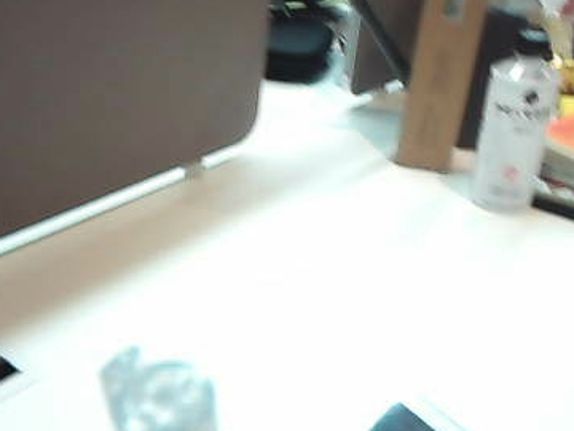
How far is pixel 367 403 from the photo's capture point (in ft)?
1.669

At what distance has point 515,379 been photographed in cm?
54.5

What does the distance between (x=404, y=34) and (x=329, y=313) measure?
55.4cm

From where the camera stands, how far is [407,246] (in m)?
0.705

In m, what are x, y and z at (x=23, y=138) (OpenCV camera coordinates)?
(-0.216, -0.063, 0.587)

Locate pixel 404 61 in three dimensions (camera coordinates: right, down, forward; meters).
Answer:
(0.143, -0.188, 0.879)

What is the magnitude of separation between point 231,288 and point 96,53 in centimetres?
23.2

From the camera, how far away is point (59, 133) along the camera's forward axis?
61.6cm

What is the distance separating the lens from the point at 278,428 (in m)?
0.481

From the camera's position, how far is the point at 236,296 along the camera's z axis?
0.608 meters

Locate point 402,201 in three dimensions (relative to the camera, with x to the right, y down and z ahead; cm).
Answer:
(12.6, -1.5, 79.0)

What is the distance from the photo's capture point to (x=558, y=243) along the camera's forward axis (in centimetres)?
73.2

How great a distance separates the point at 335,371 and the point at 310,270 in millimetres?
134

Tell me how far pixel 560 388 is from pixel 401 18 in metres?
0.604

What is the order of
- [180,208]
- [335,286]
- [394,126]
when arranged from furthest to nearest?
[394,126], [180,208], [335,286]

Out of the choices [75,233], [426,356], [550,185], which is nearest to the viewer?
[426,356]

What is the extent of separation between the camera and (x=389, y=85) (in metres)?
1.136

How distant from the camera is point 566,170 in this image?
797mm

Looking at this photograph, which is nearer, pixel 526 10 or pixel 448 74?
pixel 448 74

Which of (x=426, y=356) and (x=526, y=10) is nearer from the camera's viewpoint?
(x=426, y=356)

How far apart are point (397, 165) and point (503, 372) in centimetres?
37.0

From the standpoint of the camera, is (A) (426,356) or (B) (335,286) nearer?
(A) (426,356)

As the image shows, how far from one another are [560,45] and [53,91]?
898mm
